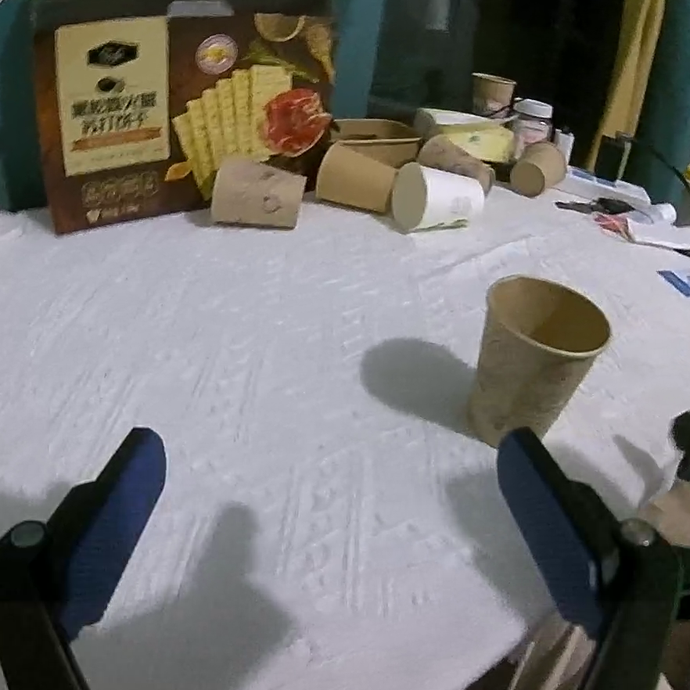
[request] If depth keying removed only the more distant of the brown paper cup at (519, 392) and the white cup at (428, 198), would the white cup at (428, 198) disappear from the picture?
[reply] Yes
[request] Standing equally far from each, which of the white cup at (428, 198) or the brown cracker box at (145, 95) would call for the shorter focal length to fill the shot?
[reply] The brown cracker box
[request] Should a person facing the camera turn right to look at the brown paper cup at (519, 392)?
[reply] No
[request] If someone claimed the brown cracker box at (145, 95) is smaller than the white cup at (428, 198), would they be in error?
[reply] Yes
